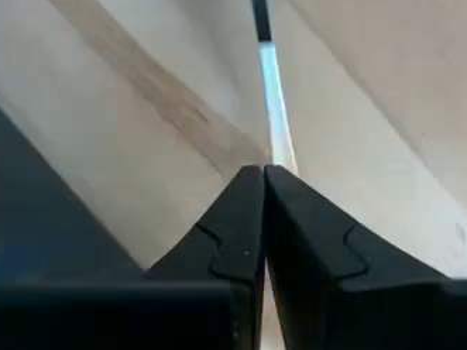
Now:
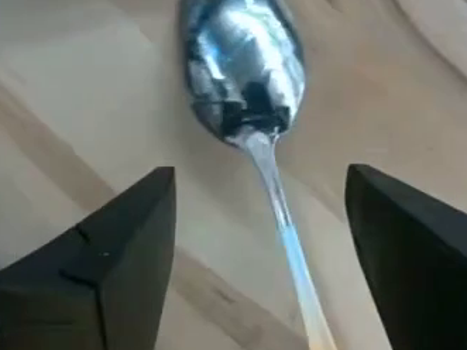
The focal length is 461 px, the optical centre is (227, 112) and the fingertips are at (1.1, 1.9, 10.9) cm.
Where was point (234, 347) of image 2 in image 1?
[208, 167]
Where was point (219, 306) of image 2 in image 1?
[195, 125]
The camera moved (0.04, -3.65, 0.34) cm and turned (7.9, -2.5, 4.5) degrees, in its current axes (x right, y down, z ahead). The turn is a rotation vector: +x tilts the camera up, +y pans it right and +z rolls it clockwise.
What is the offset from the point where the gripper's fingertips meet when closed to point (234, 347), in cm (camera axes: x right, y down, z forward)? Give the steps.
In image 1: (208, 167)
Lens distortion: small
With the camera's turn undone = (208, 167) rotated by (-7.9, 2.5, -4.5) degrees = (235, 233)
Parallax in y = 233 − 347 = -114 px
Pixels from centre = 233 − 112 = 121 px
Depth = (focal length × move down − pixels from centre × move ahead) ÷ parallax = (461 × (-3.65) − 121 × 0.34) ÷ (-114) = (-1682.65 − 41.14) ÷ (-114) = -1723.79 ÷ (-114) = 15.1 cm
Right of the camera = (x − centre x) × depth ÷ focal length = (234 − 227) × 15.1 ÷ 461 = 0.2 cm
Down from the camera = (y − centre y) × depth ÷ focal length = (347 − 112) × 15.1 ÷ 461 = 7.7 cm
From the fingertips = (right, down, depth) − fingertips = (0.2, 7.7, 15.1) − (1.1, 1.9, 10.9) = (-0.9, 5.8, 4.2) cm
Between the fingers? no
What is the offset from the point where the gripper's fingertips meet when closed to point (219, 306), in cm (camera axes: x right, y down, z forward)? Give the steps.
In image 1: (195, 125)
Lens distortion: small
With the camera's turn undone = (195, 125) rotated by (-7.9, 2.5, -4.5) degrees = (219, 191)
Parallax in y = 191 − 306 = -115 px
Pixels from centre = 191 − 112 = 79 px
Depth = (focal length × move down − pixels from centre × move ahead) ÷ parallax = (461 × (-3.65) − 79 × 0.34) ÷ (-115) = (-1682.65 − 26.86) ÷ (-115) = -1709.51 ÷ (-115) = 14.9 cm
Right of the camera = (x − centre x) × depth ÷ focal length = (219 − 227) × 14.9 ÷ 461 = -0.3 cm
Down from the camera = (y − centre y) × depth ÷ focal length = (306 − 112) × 14.9 ÷ 461 = 6.3 cm
From the fingertips = (right, down, depth) − fingertips = (-0.3, 6.3, 14.9) − (1.1, 1.9, 10.9) = (-1.4, 4.4, 4.0) cm
Between the fingers? no
